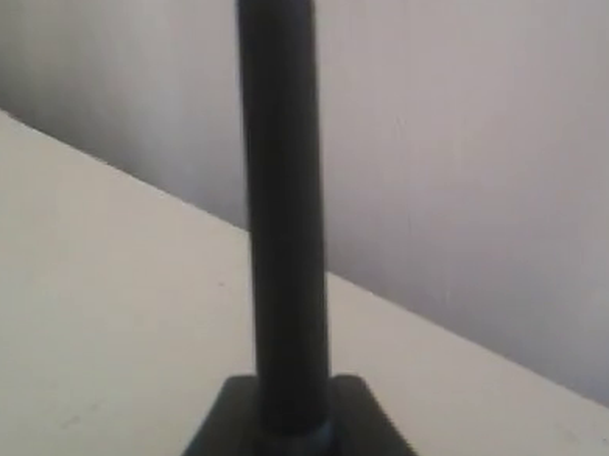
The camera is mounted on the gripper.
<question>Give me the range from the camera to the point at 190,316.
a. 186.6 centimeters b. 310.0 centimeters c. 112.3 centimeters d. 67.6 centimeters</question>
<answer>d. 67.6 centimeters</answer>
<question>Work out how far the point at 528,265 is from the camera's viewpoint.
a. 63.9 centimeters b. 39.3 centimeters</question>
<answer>a. 63.9 centimeters</answer>
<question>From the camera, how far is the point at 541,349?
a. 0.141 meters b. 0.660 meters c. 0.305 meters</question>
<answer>b. 0.660 meters</answer>
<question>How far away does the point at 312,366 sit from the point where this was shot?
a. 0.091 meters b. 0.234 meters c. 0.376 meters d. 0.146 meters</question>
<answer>a. 0.091 meters</answer>
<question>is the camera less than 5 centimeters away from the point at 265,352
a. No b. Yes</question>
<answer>a. No</answer>
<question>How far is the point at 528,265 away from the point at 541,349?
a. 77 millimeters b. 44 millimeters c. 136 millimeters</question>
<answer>a. 77 millimeters</answer>
